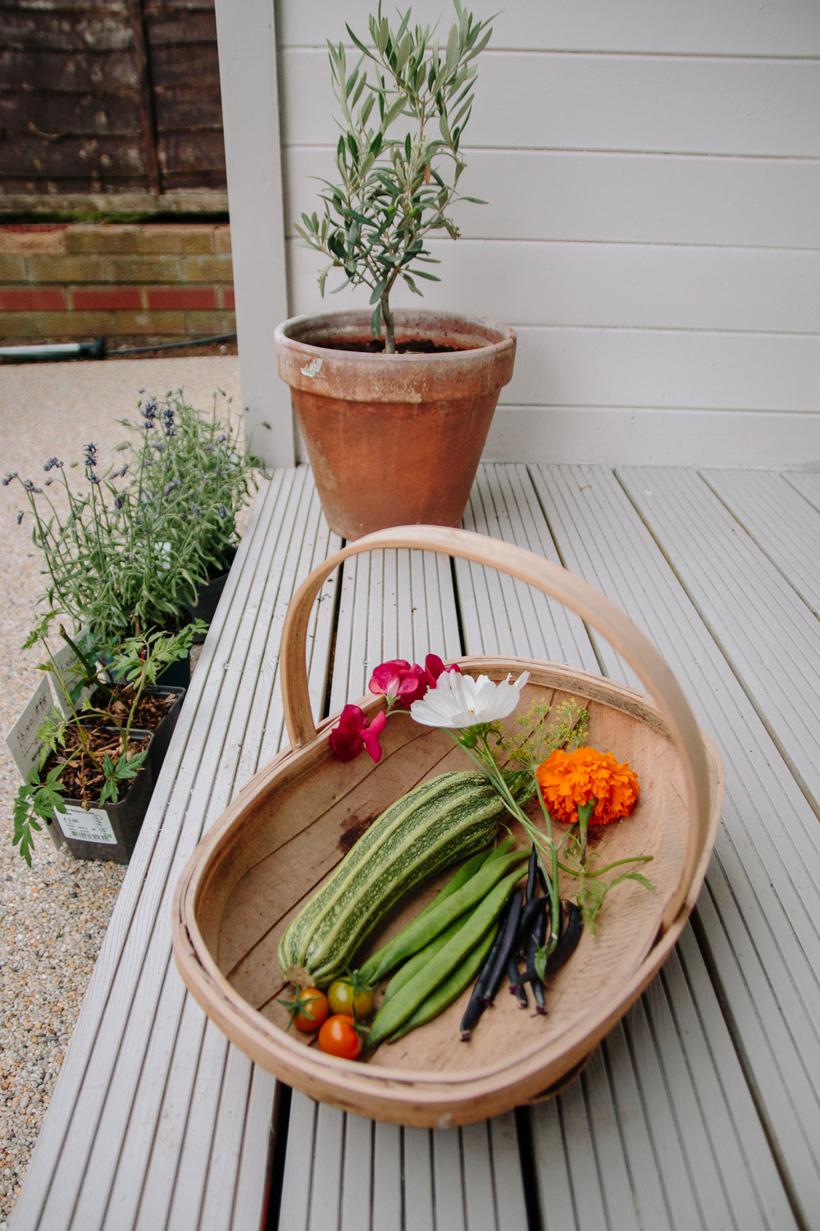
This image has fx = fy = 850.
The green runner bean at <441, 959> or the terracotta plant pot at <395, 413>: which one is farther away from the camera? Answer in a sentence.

My answer is the terracotta plant pot.

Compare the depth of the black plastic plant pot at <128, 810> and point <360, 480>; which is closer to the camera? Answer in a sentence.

The black plastic plant pot at <128, 810> is nearer.

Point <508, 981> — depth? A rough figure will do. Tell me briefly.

524 mm from the camera.

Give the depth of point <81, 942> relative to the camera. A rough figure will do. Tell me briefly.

About 728 mm from the camera.

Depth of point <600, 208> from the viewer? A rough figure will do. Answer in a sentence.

Its depth is about 1256 mm.

